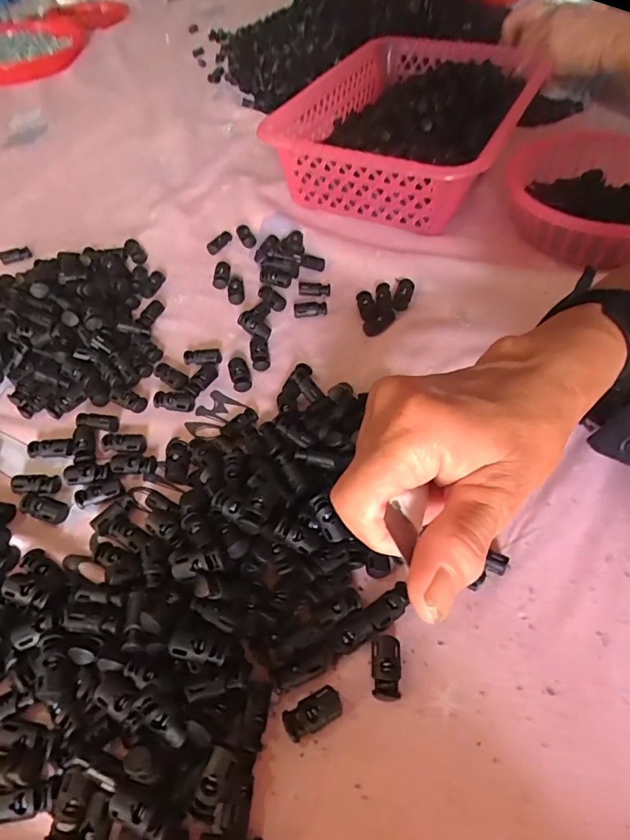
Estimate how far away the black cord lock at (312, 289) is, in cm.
41.6
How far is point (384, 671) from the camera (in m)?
0.231
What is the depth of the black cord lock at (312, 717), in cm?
22.5
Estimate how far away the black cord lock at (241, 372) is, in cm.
35.7
